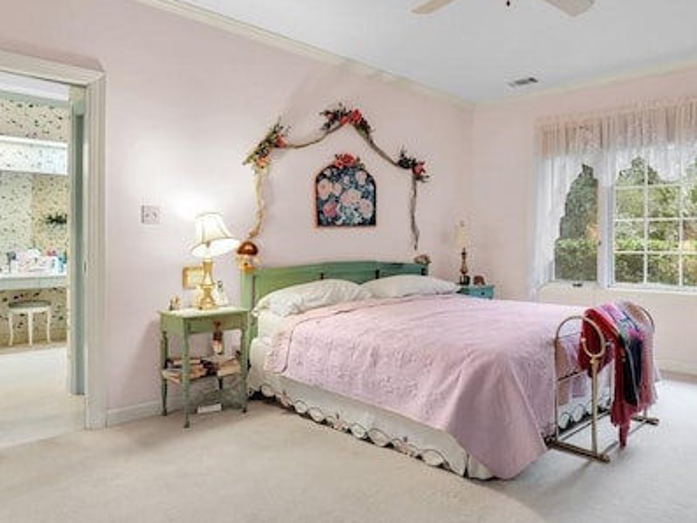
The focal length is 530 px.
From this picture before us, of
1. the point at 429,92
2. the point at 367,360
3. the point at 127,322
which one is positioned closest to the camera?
the point at 367,360

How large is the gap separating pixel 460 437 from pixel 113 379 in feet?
7.68

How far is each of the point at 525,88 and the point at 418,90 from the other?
112 cm

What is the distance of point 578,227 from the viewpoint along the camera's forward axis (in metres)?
5.21

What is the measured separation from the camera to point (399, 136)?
5312 mm

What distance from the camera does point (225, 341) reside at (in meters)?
4.14

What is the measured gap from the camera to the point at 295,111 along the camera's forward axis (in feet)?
14.7

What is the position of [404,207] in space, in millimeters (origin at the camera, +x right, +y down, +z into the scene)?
(595, -552, 5408)

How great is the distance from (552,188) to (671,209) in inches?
45.0

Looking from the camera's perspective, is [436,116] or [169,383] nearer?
[169,383]

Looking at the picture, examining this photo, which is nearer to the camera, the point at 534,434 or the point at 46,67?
the point at 534,434

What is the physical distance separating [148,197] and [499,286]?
3.72m

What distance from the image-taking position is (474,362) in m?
2.56

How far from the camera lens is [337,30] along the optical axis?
4042mm

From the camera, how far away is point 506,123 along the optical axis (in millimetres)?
5712

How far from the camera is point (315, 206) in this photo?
15.3 feet

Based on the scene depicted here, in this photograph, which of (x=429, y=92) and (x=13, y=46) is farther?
(x=429, y=92)

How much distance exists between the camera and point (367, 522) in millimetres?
2281

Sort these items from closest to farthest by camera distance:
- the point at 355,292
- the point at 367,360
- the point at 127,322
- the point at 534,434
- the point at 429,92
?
the point at 534,434 → the point at 367,360 → the point at 127,322 → the point at 355,292 → the point at 429,92

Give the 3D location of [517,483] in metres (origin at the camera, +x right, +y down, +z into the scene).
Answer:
(0.83, 1.08, 2.53)

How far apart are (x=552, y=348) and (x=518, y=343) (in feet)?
0.82

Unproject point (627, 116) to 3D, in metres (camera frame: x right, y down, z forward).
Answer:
(2.59, -1.35, 4.61)

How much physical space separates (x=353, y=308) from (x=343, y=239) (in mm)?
1056
